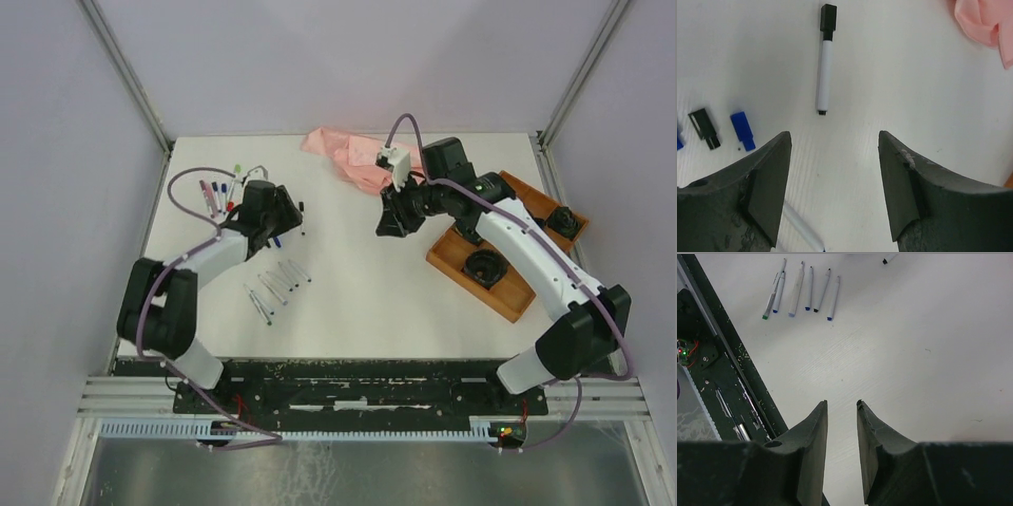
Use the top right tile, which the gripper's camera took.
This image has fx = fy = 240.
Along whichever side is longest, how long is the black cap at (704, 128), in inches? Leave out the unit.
1.3

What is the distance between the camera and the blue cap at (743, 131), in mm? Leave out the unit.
193

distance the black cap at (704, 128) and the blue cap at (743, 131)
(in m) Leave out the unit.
0.028

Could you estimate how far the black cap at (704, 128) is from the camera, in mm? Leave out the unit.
180

